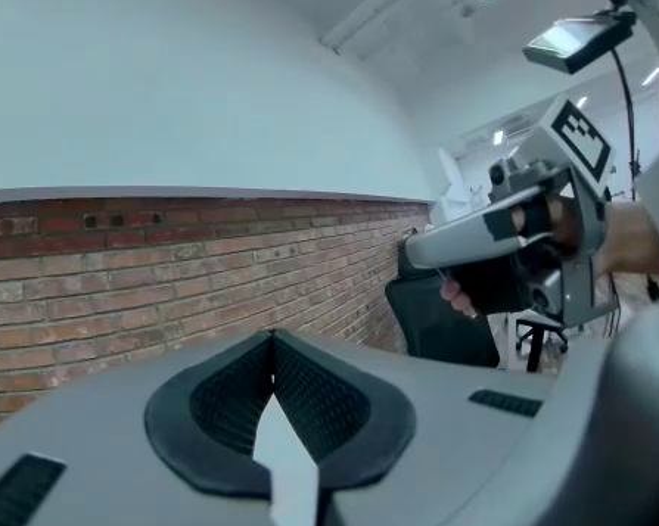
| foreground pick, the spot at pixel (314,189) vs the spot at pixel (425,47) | The spot at pixel (314,189) |
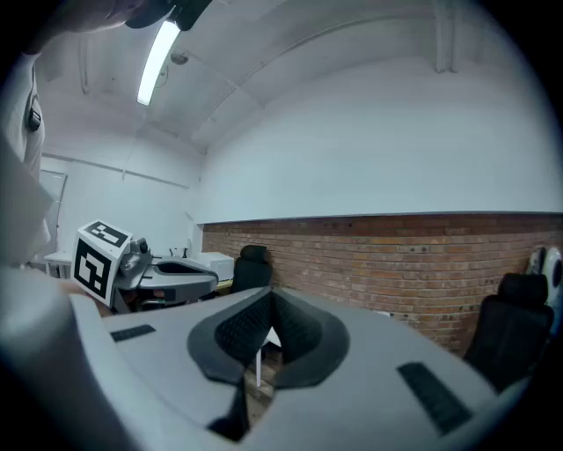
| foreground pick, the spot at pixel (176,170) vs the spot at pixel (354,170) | The spot at pixel (354,170) |
